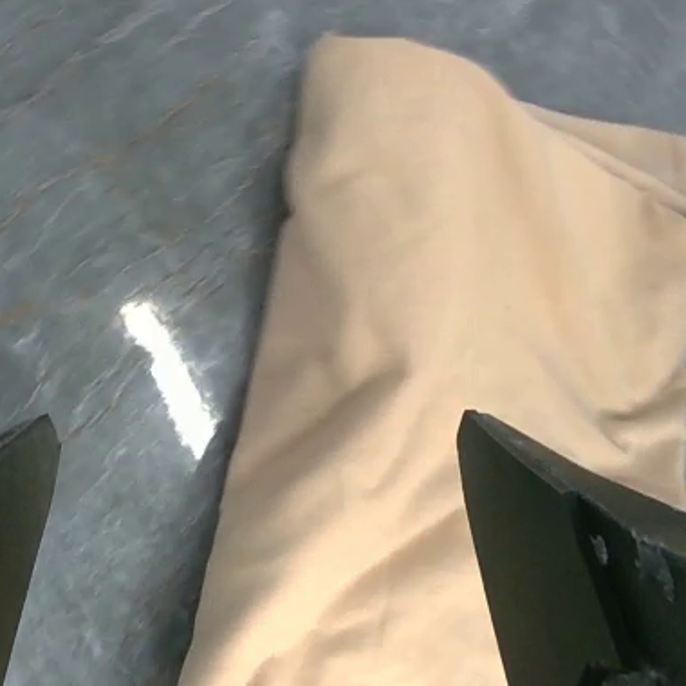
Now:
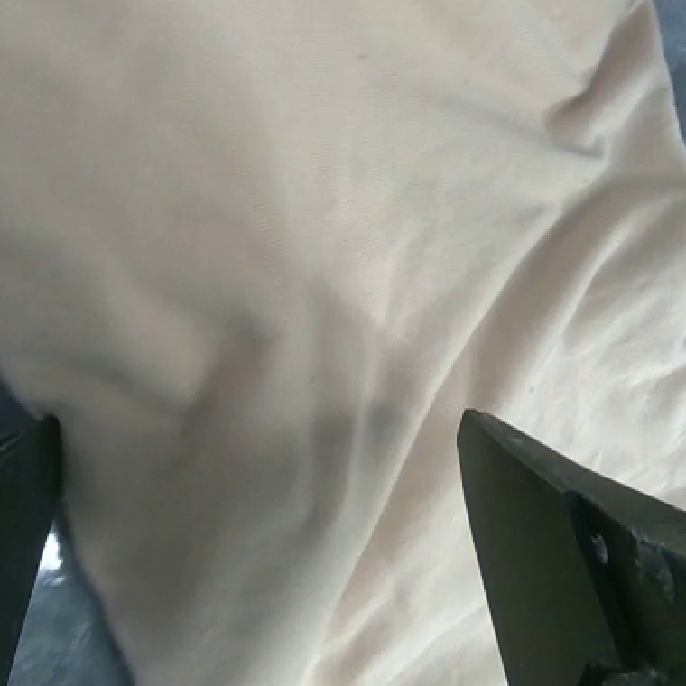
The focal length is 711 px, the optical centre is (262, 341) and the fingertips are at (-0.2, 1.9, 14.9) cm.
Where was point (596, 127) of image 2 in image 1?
[629, 436]
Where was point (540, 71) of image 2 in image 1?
[604, 382]
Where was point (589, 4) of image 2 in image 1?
[646, 362]
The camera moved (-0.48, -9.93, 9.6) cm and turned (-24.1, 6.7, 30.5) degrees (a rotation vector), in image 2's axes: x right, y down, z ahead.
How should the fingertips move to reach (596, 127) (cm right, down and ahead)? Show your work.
Same point in image 1: (629, 436)
Lens distortion: small
Without the rotation = (629, 436) rotated by (24.1, -6.7, -30.5) degrees = (475, -42)
Shift in y = -42 − 127 = -169 px
Pixels from centre = -42 − 341 = -383 px
Depth = (focal length × move down − pixels from centre × move ahead) ÷ shift = (711 × (-9.93) − (-383) × 9.6) ÷ (-169) = (-7060.23 − (-3676.8)) ÷ (-169) = -3383.43 ÷ (-169) = 20.0 cm
Right of the camera = (x − centre x) × depth ÷ focal length = (596 − 262) × 20.0 ÷ 711 = 9.4 cm
Down from the camera = (y − centre y) × depth ÷ focal length = (127 − 341) × 20.0 ÷ 711 = -6.0 cm
Offset = (right, down, depth) − fingertips = (9.4, -6.0, 20.0) − (-0.2, 1.9, 14.9) = (9.6, -7.9, 5.1) cm
Would the fingertips close on that exact spot? no
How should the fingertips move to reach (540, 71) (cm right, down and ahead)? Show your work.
Same point in image 1: (604, 382)
Lens distortion: small
Without the rotation = (604, 382) rotated by (24.1, -6.7, -30.5) degrees = (433, -87)
Shift in y = -87 − 71 = -158 px
Pixels from centre = -87 − 341 = -428 px
Depth = (focal length × move down − pixels from centre × move ahead) ÷ shift = (711 × (-9.93) − (-428) × 9.6) ÷ (-158) = (-7060.23 − (-4108.8)) ÷ (-158) = -2951.43 ÷ (-158) = 18.7 cm
Right of the camera = (x − centre x) × depth ÷ focal length = (540 − 262) × 18.7 ÷ 711 = 7.3 cm
Down from the camera = (y − centre y) × depth ÷ focal length = (71 − 341) × 18.7 ÷ 711 = -7.1 cm
Offset = (right, down, depth) − fingertips = (7.3, -7.1, 18.7) − (-0.2, 1.9, 14.9) = (7.5, -9.0, 3.8) cm
Would the fingertips close on that exact spot? no
